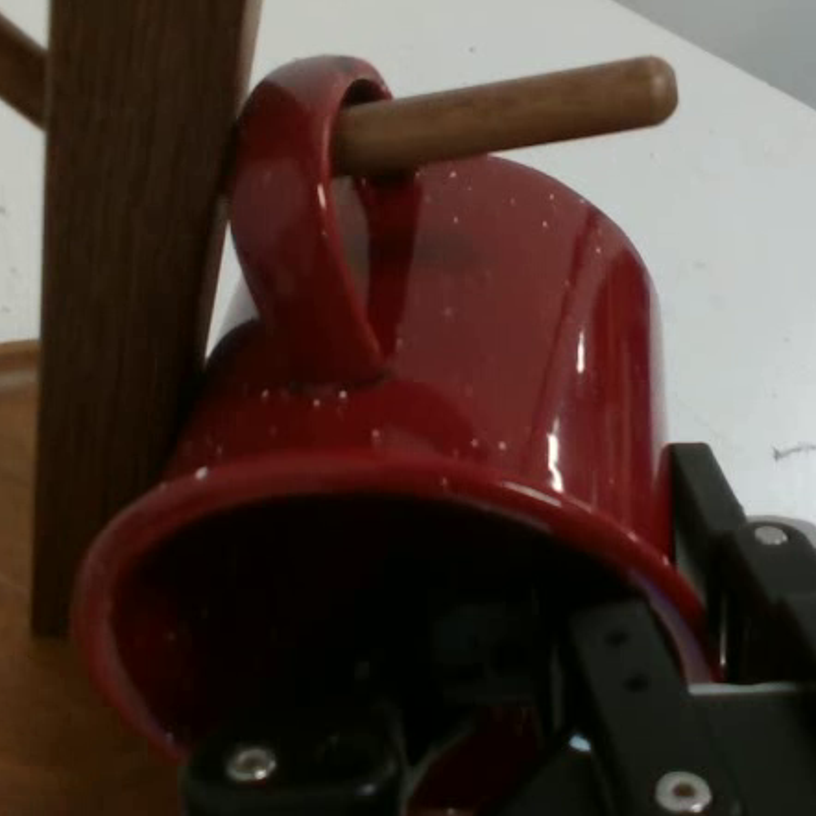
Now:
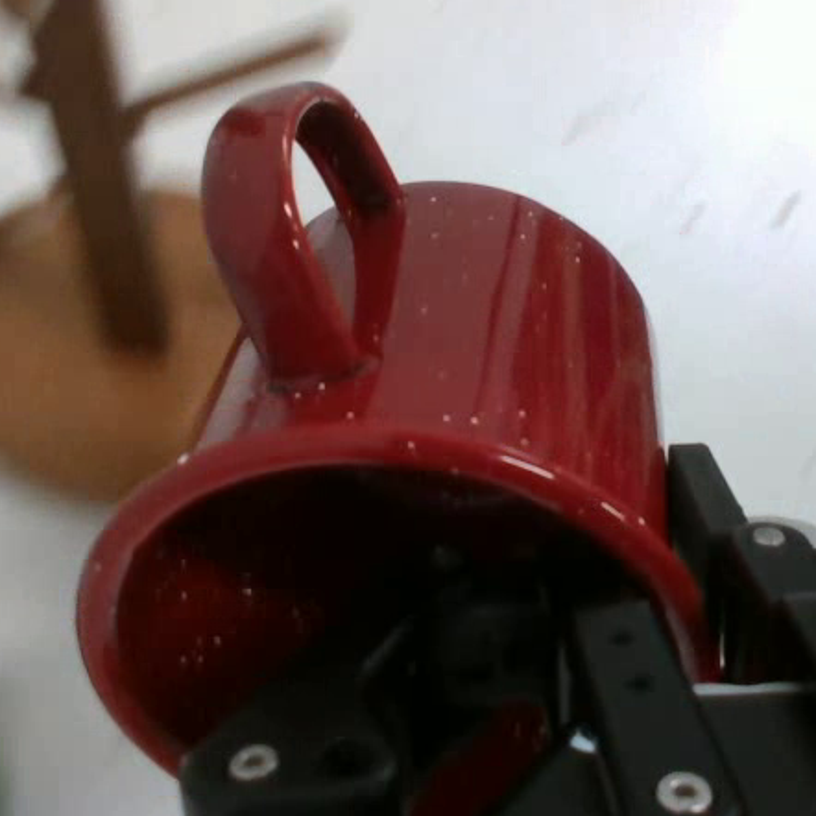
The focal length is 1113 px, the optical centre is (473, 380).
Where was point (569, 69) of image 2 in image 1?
[763, 369]
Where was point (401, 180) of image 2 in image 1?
hidden
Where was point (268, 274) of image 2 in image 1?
moved
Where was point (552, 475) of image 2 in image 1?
moved
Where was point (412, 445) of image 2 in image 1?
moved
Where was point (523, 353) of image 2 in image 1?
moved
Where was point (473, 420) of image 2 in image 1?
moved
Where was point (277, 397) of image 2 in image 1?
moved
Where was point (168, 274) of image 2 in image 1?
hidden
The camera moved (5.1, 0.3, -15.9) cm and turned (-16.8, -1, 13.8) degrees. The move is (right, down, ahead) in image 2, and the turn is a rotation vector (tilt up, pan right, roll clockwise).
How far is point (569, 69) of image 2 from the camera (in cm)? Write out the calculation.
Same point in image 1: (763, 369)
Lens distortion: small
Corrected for the turn = (763, 369) rotated by (16.8, 1, -13.8) degrees = (748, -44)
Shift in x = 748 - 569 = 179 px
Pixels from centre = 748 - 473 = 275 px
Depth = (focal length · move right - pixels from centre · move ahead) / shift = (1113 · 5.1 - 275 · (-15.9)) / 179 = (5676.3 - (-4372.5)) / 179 = 10048.8 / 179 = 56.1 cm
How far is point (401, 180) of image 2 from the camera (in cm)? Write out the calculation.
Same point in image 1: hidden, so can't triangulate
Depth ≈ 50.5 cm
